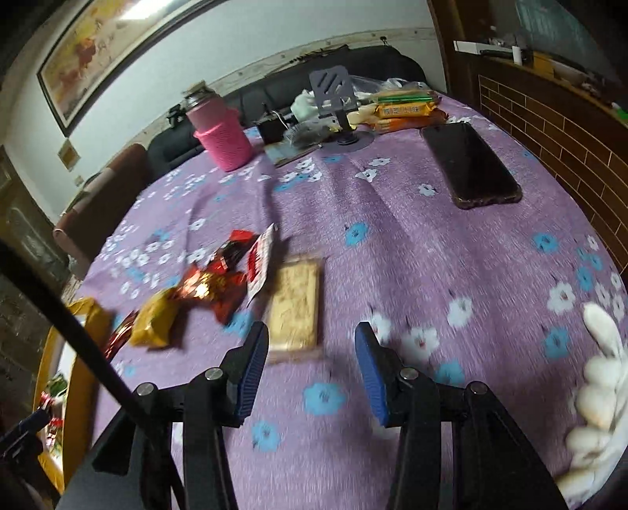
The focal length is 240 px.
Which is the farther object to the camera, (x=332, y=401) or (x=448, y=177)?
(x=448, y=177)

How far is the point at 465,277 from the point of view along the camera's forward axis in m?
0.142

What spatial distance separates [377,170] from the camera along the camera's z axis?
0.252 meters

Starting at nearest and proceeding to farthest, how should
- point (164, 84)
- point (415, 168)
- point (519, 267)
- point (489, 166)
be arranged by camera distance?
point (519, 267)
point (489, 166)
point (415, 168)
point (164, 84)

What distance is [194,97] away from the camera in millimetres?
294

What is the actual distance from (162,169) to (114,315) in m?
1.446

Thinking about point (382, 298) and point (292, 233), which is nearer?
point (382, 298)

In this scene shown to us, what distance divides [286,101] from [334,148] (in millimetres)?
1063

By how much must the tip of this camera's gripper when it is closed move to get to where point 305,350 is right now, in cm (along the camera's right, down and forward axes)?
(-0.5, 2.0, 2.4)

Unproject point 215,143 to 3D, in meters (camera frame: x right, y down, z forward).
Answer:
(-0.166, -0.211, 0.358)

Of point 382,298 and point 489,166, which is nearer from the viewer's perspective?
point 382,298

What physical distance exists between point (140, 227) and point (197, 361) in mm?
406

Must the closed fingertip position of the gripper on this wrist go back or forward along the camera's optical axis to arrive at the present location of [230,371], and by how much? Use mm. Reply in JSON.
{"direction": "back", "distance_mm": 50}

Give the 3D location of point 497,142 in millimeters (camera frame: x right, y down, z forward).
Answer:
(226, -150, 201)

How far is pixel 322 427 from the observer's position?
0.121 meters

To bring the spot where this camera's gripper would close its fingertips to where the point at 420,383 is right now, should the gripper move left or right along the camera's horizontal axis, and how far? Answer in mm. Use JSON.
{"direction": "right", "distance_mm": 36}

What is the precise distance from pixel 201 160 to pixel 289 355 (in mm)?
573

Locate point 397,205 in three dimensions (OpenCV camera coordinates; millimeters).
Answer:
(79, -55, 209)

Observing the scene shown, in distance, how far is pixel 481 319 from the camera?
0.393 feet

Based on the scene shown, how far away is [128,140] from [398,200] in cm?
211.2

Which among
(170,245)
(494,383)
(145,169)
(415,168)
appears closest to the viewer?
(494,383)

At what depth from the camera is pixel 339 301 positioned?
17.1 cm

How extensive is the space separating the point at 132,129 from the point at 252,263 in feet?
6.527

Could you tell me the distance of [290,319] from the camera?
0.164 m

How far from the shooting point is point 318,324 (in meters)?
0.166

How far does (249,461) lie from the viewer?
11.5 centimetres

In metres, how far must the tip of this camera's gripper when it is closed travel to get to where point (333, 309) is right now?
0.043
